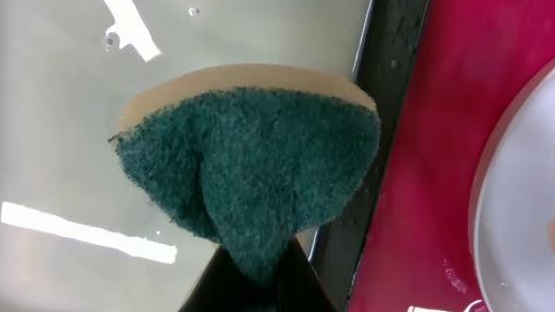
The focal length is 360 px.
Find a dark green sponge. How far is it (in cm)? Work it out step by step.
Location: (247, 158)
Edges: (178, 224), (305, 93)
Span in pixels = sqrt((305 - 178)**2 + (224 - 93)**2) = 182 px
Real span ~ 4.0 cm
Depth = focal length * real span / span in pixels = 360 * 4.0 / 182 = 7.9 cm
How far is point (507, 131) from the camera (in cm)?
16.1
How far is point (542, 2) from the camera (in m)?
0.15
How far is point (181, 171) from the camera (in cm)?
7.7
